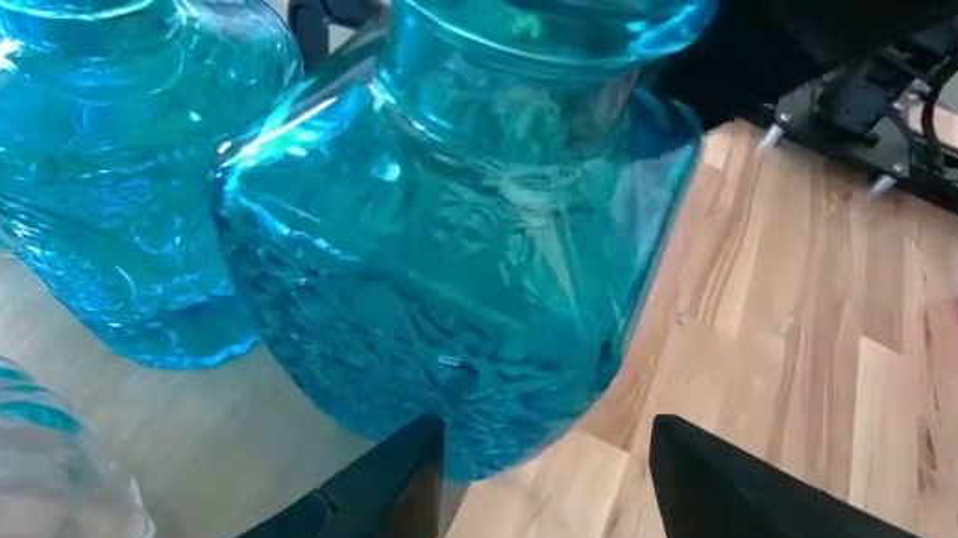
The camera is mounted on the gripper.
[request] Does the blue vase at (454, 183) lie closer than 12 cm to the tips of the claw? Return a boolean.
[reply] True
